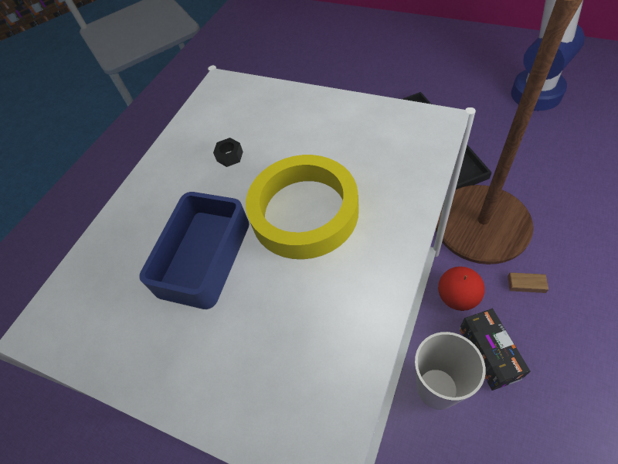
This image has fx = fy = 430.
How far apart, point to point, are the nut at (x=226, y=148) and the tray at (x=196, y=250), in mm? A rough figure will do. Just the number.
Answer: 124
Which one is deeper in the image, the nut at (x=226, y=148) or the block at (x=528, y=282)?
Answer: block
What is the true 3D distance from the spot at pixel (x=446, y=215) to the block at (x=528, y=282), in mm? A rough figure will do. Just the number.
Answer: 171
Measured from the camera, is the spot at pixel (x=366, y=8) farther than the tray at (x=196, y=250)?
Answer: Yes.
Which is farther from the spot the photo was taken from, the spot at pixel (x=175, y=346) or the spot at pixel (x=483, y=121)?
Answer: spot at pixel (x=483, y=121)
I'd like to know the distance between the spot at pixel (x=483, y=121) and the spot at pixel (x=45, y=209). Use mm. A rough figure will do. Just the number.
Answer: 888
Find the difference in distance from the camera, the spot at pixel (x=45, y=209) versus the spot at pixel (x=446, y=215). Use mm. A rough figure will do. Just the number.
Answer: 261
